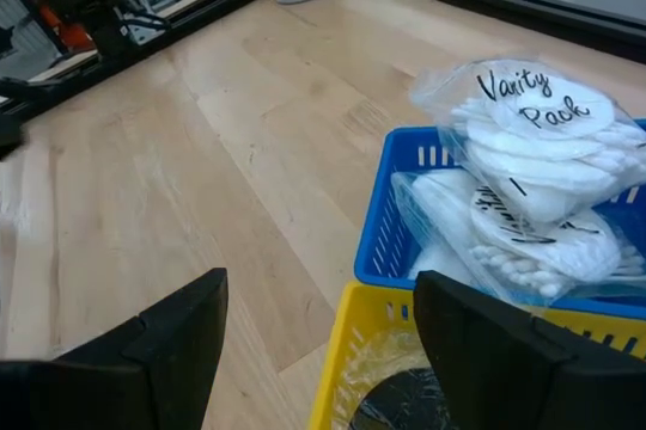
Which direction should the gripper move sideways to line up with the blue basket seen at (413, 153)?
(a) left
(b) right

(b)

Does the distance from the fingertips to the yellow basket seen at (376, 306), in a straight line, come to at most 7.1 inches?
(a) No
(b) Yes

(b)

